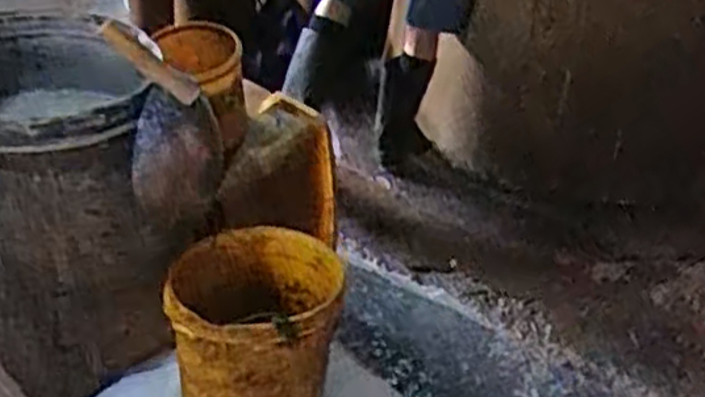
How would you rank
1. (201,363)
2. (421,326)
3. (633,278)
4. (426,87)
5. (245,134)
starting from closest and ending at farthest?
(201,363), (245,134), (421,326), (633,278), (426,87)

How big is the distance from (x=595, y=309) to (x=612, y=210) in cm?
54.0

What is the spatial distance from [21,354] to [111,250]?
25.9 cm

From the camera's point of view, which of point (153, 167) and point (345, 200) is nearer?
point (153, 167)

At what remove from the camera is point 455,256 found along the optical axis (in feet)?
7.82

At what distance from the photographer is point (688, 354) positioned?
86.70 inches

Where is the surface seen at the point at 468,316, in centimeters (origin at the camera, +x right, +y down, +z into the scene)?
(28.4, 28.8, 221.6)

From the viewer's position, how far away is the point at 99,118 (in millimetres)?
1223

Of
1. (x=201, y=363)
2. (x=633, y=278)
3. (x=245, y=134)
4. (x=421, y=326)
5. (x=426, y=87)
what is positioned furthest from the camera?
(x=426, y=87)

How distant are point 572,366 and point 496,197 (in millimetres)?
644

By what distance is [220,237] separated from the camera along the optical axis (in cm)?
141.6

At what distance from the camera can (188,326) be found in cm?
127.6

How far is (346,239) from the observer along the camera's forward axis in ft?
7.80

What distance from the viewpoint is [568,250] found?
2.49 meters

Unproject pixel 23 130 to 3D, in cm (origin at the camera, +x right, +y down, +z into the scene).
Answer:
(-43.5, -8.9, 115.6)

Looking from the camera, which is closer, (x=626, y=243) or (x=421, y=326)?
(x=421, y=326)

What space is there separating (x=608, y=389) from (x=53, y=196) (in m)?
1.35

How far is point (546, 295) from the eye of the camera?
7.658ft

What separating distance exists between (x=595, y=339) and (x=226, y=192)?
41.13 inches

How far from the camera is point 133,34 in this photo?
134.1cm

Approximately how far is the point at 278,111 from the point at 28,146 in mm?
683

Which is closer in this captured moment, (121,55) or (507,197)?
(121,55)

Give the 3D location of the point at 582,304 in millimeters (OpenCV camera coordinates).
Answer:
(584, 269, 2318)
